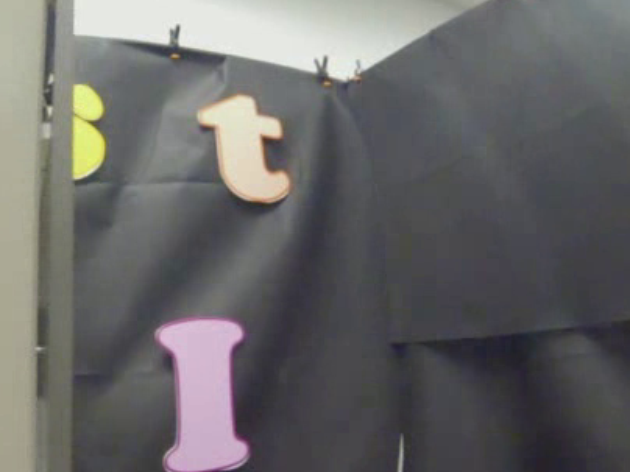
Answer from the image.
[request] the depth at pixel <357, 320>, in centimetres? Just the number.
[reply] 99
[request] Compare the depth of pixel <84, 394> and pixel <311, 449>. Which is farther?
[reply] pixel <311, 449>
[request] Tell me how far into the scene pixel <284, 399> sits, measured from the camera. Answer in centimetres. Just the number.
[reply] 87
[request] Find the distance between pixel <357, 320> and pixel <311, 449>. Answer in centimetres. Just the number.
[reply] 29
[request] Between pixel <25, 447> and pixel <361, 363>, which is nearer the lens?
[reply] pixel <25, 447>
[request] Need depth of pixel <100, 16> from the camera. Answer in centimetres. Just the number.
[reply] 99
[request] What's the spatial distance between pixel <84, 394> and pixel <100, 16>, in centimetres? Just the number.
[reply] 94
